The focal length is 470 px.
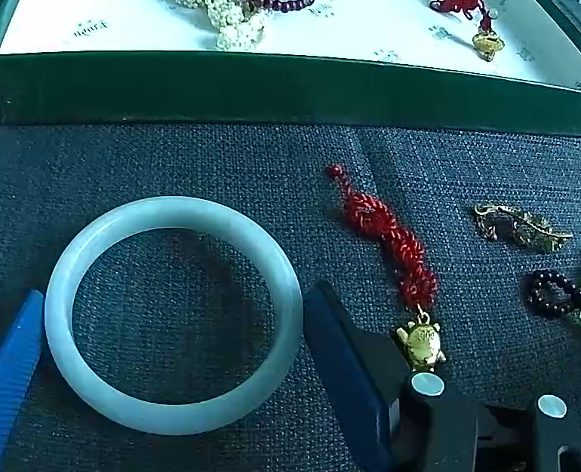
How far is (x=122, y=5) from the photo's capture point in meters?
0.20

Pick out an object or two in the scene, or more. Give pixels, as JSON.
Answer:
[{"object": "pale jade bangle", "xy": [174, 314]}]

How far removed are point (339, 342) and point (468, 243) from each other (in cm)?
9.8

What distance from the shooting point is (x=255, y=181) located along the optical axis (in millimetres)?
164

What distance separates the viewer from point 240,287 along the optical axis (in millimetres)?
142

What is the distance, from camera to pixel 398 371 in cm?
8.9

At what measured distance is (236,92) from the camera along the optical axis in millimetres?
161

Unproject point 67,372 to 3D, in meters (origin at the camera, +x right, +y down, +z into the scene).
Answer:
(-0.055, 0.037, 0.105)

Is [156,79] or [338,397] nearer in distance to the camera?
[338,397]

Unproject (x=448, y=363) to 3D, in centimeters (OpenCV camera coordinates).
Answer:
(5.4, 4.3, 14.4)

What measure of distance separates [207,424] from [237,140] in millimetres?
105

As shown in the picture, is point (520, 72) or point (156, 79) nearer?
point (156, 79)

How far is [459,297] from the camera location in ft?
0.52

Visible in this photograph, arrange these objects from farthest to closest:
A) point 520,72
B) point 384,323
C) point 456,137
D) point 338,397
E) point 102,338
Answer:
1. point 520,72
2. point 456,137
3. point 384,323
4. point 102,338
5. point 338,397

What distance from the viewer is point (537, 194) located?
20.1 centimetres

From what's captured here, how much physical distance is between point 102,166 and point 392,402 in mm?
124

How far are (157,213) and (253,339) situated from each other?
0.05m

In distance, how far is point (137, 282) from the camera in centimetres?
13.4
